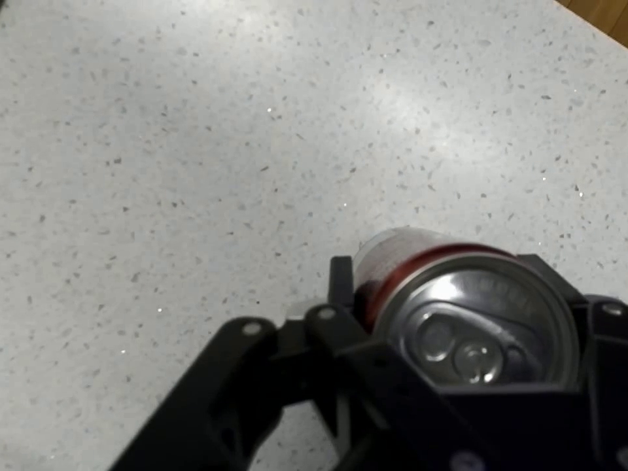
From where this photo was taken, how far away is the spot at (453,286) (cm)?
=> Its depth is about 13.4 cm.
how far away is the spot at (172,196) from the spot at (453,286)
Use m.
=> About 0.137 m apart.
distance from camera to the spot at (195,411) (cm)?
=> Estimated at 9.1 cm.
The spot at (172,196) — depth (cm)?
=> Depth: 21.9 cm.
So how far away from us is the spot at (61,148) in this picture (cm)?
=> 21.8 cm from the camera.
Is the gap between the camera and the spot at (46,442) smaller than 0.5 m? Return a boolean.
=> true
